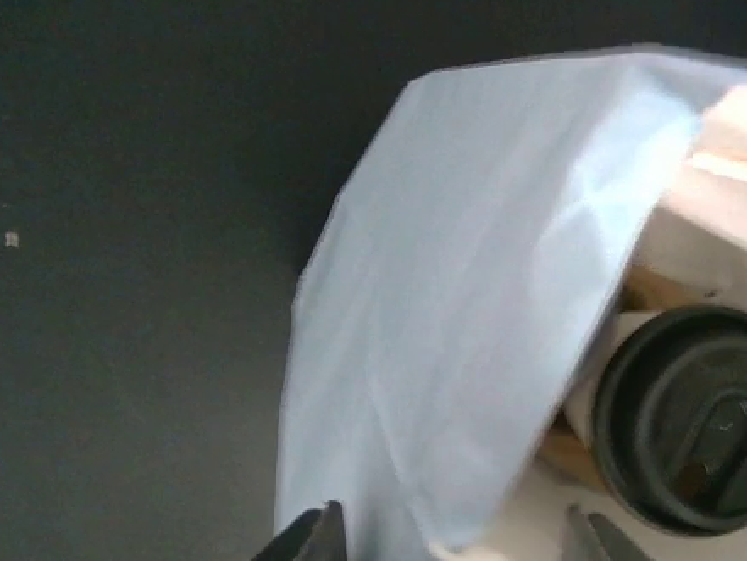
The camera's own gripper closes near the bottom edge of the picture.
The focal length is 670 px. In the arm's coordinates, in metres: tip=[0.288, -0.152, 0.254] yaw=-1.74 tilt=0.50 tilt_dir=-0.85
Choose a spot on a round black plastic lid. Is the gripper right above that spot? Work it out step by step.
Round black plastic lid: pixel (703, 419)
Going straight down, the gripper lands at: (298, 350)
Gap right in the image ≈ 0.121 m
Gap up in the image ≈ -0.011 m
Image right, in the arm's axes = (cos(yaw), sin(yaw)) = (cos(-1.74), sin(-1.74)) = (-0.168, -0.986)
Image up, in the arm's axes = (-sin(yaw), cos(yaw)) = (0.986, -0.168)
Move = gap right × image right + gap up × image up = 0.121 × (-0.168, -0.986) + (-0.011) × (0.986, -0.168) = (-0.031, -0.117) m
Target = tip + move = (0.288, -0.152) + (-0.031, -0.117) = (0.257, -0.269) m
Distance to move = √((-0.031)² + (-0.117)²) = 0.121 m
Lined up (within 0.02 m)? 0.121 ≥ 0.02, so no
